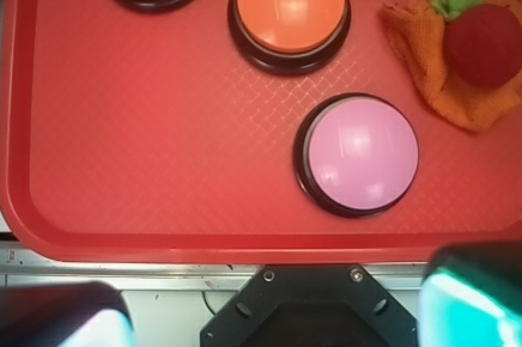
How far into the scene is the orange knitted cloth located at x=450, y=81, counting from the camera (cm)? That's 26.9 cm.
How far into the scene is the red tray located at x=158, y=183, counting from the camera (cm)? That's 28.7 cm.
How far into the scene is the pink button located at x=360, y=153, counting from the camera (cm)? That's 25.7 cm.
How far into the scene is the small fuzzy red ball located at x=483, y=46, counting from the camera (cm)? That's 23.3 cm.
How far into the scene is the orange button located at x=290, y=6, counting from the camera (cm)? That's 25.6 cm.
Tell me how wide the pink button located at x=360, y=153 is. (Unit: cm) Close to 8.3 cm.
